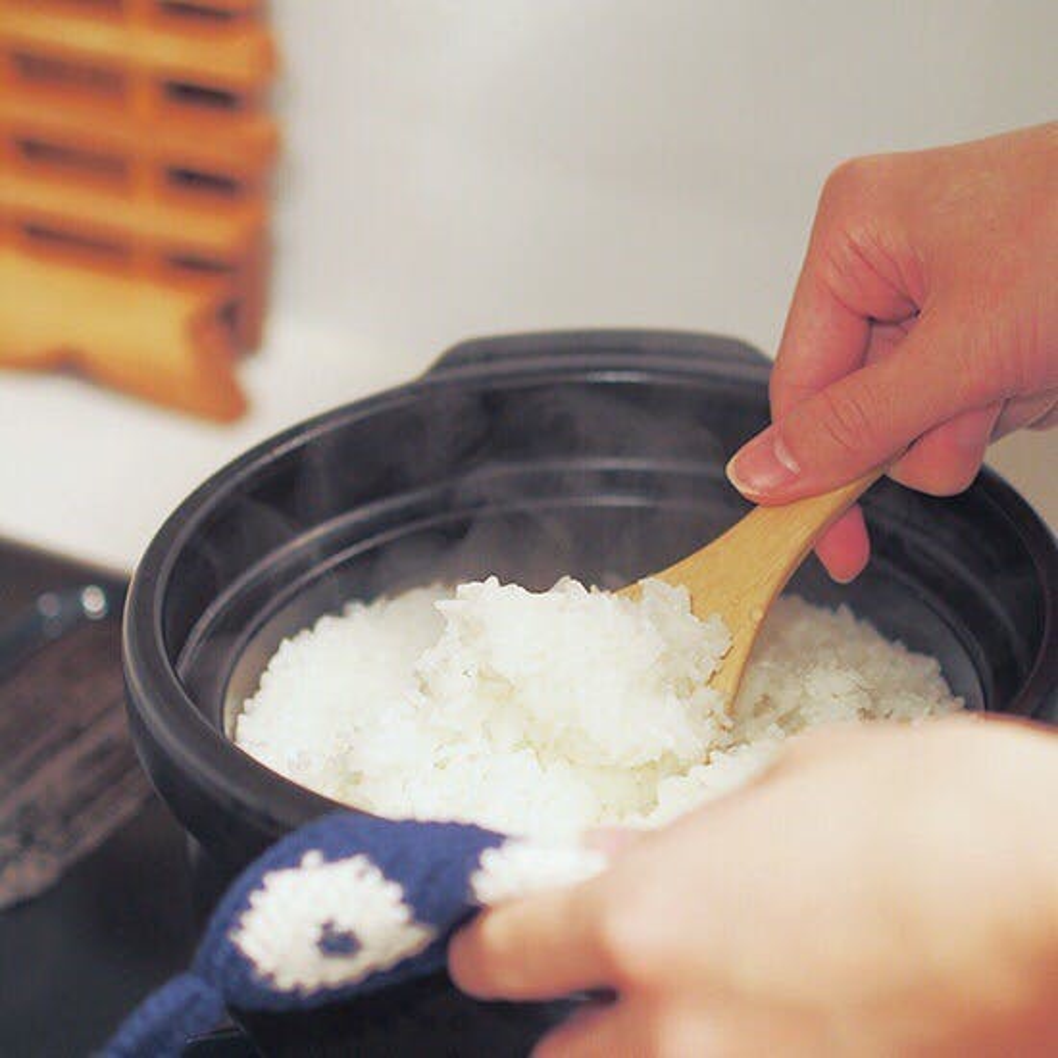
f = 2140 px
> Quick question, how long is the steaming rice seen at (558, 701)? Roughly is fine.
17 cm
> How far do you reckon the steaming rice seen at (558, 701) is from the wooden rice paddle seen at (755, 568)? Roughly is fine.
7 cm
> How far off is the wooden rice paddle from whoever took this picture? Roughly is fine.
55 cm
